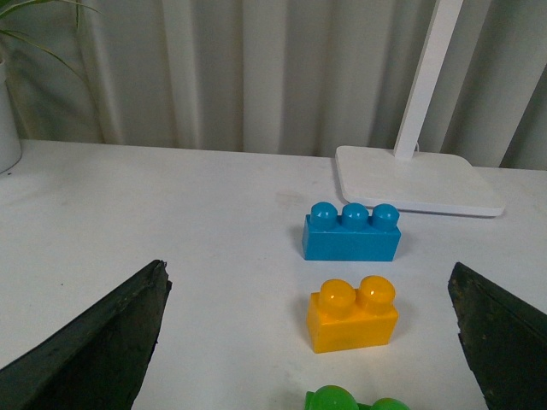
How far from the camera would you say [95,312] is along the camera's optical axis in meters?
0.074

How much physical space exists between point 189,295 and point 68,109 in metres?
0.520

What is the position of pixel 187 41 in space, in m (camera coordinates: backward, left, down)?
(-0.536, 0.135, -0.267)

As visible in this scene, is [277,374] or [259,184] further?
[259,184]

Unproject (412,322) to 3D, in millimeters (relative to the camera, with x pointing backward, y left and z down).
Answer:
(-305, -125, 101)

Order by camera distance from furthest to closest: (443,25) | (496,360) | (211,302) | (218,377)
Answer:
(443,25) → (211,302) → (218,377) → (496,360)

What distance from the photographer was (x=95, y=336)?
6.7cm

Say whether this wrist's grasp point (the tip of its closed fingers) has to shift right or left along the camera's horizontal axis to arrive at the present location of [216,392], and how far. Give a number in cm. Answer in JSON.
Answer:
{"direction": "left", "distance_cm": 5.1}

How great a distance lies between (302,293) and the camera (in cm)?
32.9

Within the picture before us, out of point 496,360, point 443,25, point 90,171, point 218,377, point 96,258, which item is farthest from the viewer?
point 90,171

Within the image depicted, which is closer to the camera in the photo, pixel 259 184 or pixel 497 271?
pixel 497 271

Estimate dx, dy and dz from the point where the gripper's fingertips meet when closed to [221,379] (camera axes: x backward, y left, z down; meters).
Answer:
(-0.152, 0.049, 0.108)

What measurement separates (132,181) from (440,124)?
0.526m

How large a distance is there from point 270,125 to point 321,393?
0.491m

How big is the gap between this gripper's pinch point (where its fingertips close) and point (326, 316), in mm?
169

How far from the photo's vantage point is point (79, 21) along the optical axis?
1.759ft

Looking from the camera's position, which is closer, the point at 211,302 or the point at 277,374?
the point at 277,374

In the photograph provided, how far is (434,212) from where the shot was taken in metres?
0.461

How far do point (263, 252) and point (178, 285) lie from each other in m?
0.098

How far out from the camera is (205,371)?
0.258 m

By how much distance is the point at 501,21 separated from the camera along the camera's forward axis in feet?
1.745

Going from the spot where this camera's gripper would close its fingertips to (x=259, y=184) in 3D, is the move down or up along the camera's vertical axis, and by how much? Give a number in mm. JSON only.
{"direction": "up", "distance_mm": 56}

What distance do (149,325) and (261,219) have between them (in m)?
0.342

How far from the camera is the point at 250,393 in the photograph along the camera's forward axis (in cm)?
24.6

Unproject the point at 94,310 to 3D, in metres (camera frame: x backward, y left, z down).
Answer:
(-0.075, 0.040, 0.022)

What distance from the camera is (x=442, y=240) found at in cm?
41.0
